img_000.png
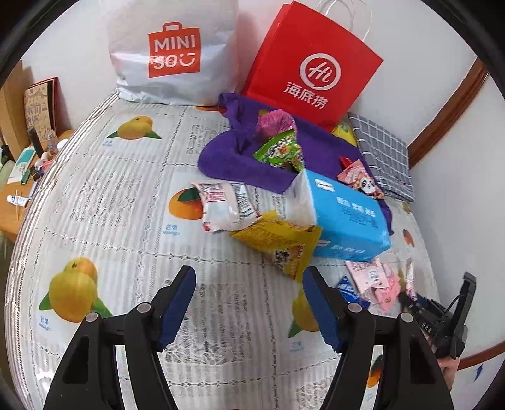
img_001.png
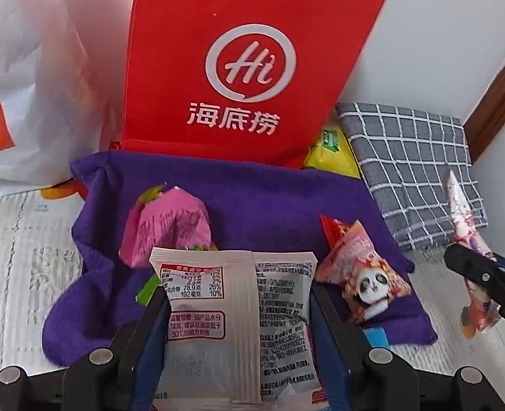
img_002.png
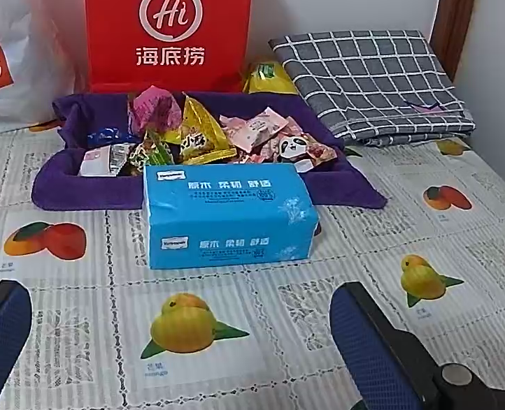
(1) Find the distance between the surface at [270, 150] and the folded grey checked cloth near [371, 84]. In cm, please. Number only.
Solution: 28.1
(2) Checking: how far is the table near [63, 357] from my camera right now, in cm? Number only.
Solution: 29.2
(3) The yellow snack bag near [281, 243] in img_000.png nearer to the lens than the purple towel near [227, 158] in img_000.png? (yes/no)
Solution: yes
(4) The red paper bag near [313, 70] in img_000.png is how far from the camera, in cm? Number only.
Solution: 27.6
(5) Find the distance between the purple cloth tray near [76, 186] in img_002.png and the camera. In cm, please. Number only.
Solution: 41.3
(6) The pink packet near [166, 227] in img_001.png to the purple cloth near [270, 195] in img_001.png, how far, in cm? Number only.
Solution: 16.9
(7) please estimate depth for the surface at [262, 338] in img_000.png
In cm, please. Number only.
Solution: 15.6
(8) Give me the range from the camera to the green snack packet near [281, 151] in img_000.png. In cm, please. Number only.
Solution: 25.6
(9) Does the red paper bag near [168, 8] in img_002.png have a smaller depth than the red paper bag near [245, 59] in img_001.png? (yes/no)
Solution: no
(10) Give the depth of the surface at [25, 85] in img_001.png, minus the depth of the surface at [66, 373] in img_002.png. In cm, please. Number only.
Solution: -9.2
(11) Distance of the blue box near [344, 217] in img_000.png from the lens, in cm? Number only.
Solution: 20.1
